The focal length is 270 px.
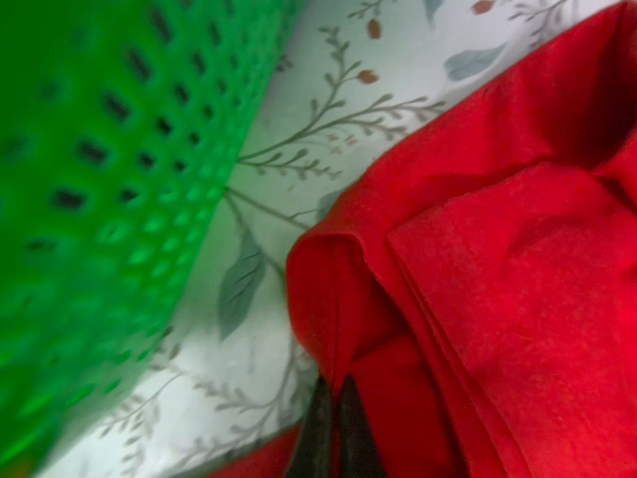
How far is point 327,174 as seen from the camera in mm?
113

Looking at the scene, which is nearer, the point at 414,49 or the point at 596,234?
the point at 596,234

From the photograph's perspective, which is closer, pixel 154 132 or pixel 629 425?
pixel 154 132

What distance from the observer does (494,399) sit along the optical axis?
9.0cm

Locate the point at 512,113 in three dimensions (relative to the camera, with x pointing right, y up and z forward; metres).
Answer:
(0.081, 0.049, 0.107)

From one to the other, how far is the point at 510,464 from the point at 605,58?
154 millimetres

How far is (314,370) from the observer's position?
100 mm

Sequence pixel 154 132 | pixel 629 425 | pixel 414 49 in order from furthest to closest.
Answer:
pixel 414 49, pixel 629 425, pixel 154 132

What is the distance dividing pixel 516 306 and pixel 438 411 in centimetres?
4.5

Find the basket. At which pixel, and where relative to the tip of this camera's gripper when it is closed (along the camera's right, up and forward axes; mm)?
(75, 208), offset (-42, 55, -50)

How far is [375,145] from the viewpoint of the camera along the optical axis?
0.113 metres

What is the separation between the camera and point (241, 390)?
0.332ft

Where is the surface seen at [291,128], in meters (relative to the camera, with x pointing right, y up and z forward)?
(-0.011, 0.045, 0.117)

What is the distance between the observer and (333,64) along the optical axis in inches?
4.76

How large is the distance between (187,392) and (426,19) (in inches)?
7.05

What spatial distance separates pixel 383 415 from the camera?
9.4 cm

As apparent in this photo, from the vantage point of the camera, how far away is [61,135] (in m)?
0.038

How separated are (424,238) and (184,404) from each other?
0.107 metres
